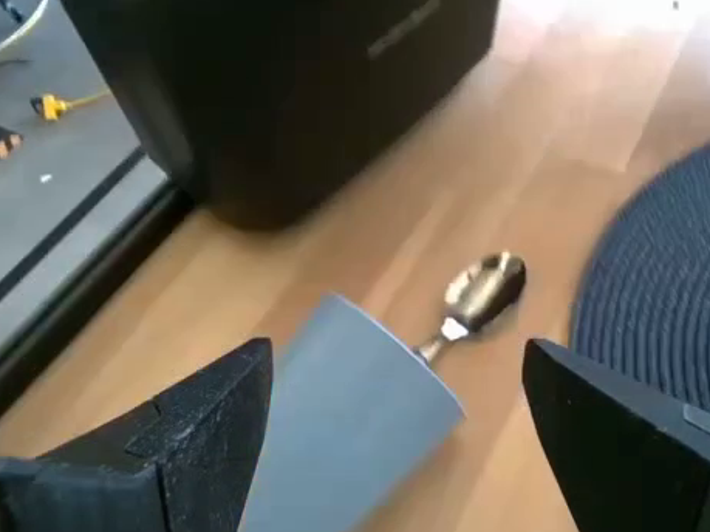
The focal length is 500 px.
depth from camera for point 562,197
About 0.296 metres
Depth of point 143,158 from the viewer?
About 1.710 metres
Let me know the depth of point 320,255.
About 0.302 metres
Kindly provide the distance between point 372,133 and point 229,19.
About 0.126 metres
Find the distance between point 229,19 and the camera.
About 0.189 metres
